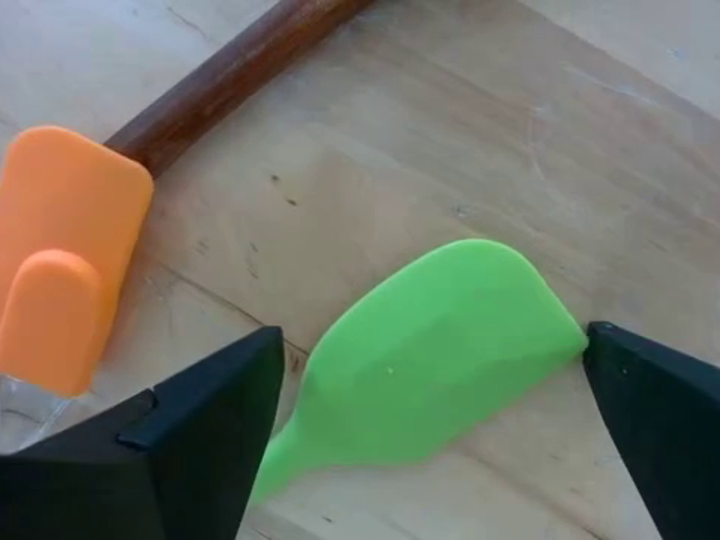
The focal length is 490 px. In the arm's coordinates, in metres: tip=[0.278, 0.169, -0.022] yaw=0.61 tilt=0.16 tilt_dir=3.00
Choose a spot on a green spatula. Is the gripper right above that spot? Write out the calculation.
Green spatula: pixel (425, 360)
Spot straight below the gripper: (446, 350)
Error right in the picture ≈ -0.003 m
Error up in the picture ≈ 0.002 m
Picture right, in the arm's axes = (cos(yaw), sin(yaw)) = (cos(0.61), sin(0.61)) = (0.820, 0.573)
Picture up, in the arm's axes = (-sin(yaw), cos(yaw)) = (-0.573, 0.820)
Move = error right × picture right + error up × picture up = -0.003 × (0.820, 0.573) + 0.002 × (-0.573, 0.820) = (-0.004, 0.000) m
Target = tip + move = (0.278, 0.169) + (-0.004, 0.000) = (0.274, 0.169) m
Length of the move = √((-0.004)² + 0.000²) = 0.004 m
Lined up (within 0.02 m)? 0.004 < 0.02, so yes
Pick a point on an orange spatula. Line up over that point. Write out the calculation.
Orange spatula: pixel (51, 257)
Spot straight below the gripper: (446, 350)
Error right in the picture ≈ -0.076 m
Error up in the picture ≈ 0.024 m
Picture right, in the arm's axes = (cos(yaw), sin(yaw)) = (cos(0.61), sin(0.61)) = (0.820, 0.573)
Picture up, in the arm's axes = (-sin(yaw), cos(yaw)) = (-0.573, 0.820)
Move = error right × picture right + error up × picture up = -0.076 × (0.820, 0.573) + 0.024 × (-0.573, 0.820) = (-0.076, -0.024) m
Target = tip + move = (0.278, 0.169) + (-0.076, -0.024) = (0.202, 0.145) m
Length of the move = √((-0.076)² + (-0.024)²) = 0.080 m
Lined up before moving (within 0.02 m)? 0.080 ≥ 0.02, so no
